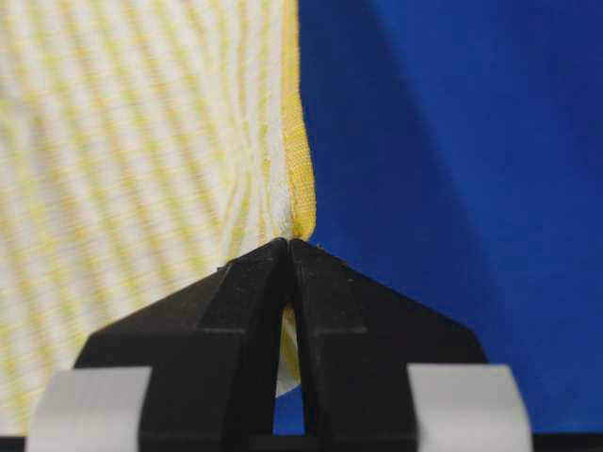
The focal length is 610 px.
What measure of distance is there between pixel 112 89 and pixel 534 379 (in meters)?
0.195

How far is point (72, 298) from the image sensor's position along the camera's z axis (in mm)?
215

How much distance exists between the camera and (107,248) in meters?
0.218

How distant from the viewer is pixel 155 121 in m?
0.232

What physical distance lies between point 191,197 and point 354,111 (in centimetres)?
8.8

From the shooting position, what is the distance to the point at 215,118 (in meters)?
0.229

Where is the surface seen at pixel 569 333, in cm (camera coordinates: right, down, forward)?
(10.4, 3.8, 23.5)

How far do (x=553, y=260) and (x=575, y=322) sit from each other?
0.084ft

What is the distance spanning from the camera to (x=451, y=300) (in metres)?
0.240

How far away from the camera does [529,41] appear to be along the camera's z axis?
27.7cm

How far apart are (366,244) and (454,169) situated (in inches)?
2.00

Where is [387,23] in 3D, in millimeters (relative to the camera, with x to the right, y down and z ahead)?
(41, -97, 280)

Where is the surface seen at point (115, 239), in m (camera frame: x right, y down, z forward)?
(-0.065, 0.002, 0.219)

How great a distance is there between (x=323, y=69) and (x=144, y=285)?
0.128m

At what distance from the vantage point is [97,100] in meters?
0.235

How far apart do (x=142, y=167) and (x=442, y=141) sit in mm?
126

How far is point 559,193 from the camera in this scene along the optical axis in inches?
10.01

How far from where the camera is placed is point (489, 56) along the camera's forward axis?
0.275 metres
